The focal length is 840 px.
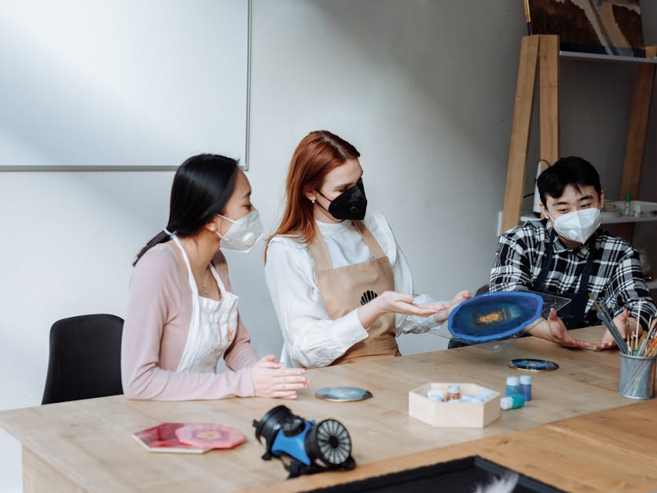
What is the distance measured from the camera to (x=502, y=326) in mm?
2245

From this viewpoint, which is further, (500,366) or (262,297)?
(262,297)

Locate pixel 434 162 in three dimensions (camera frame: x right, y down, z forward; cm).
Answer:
(51, -40, 402)

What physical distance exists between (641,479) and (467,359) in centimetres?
88

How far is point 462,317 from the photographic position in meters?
2.29

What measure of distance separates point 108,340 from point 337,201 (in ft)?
2.68

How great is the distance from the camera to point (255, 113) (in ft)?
11.0

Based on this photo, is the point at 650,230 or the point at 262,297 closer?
the point at 262,297

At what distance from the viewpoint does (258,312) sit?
135 inches

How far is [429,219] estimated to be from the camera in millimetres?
4030

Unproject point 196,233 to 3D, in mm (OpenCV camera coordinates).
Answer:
(-354, -34, 2248)

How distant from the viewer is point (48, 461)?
153cm

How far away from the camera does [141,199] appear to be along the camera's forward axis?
122 inches

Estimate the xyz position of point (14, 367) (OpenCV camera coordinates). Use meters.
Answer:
(-1.07, 0.41, 2.86)

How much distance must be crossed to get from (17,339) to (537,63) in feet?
8.60

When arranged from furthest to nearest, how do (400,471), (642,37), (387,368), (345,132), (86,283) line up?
(642,37) → (345,132) → (86,283) → (387,368) → (400,471)

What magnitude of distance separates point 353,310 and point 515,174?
5.93 feet

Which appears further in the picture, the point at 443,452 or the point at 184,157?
the point at 184,157

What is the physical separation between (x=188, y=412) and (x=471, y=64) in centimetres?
279

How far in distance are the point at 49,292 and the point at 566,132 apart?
9.77 ft

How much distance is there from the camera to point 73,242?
9.68 feet

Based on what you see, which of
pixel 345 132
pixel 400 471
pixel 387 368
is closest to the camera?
pixel 400 471

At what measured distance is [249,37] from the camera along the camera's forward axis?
3275 millimetres
